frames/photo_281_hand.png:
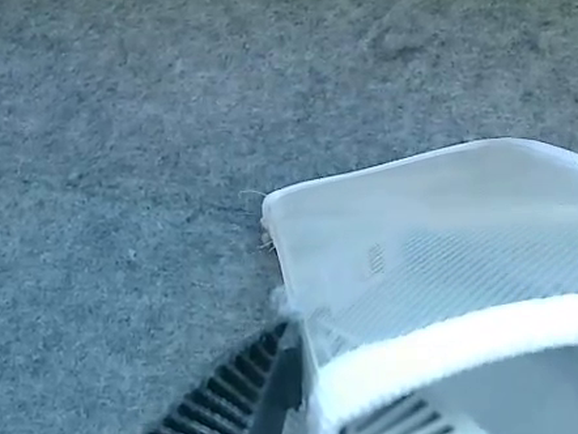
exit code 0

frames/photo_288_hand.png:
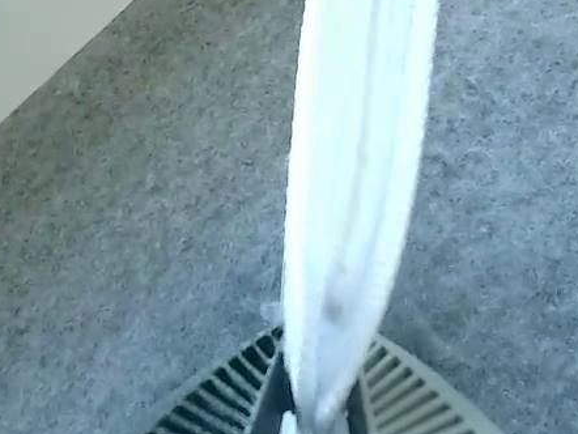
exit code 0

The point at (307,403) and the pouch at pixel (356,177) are 4 centimetres apart.
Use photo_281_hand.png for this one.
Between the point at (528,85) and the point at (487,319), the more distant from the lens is the point at (528,85).
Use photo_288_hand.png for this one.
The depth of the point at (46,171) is 40 centimetres.
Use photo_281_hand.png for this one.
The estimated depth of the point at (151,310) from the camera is 30 centimetres.
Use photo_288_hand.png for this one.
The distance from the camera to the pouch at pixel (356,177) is 9 centimetres.
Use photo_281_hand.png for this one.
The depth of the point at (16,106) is 36 centimetres.
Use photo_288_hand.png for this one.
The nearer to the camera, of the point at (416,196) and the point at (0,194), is the point at (416,196).
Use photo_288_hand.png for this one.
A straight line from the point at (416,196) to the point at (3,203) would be 27 centimetres long.
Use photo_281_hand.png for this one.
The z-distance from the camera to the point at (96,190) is 33 centimetres.
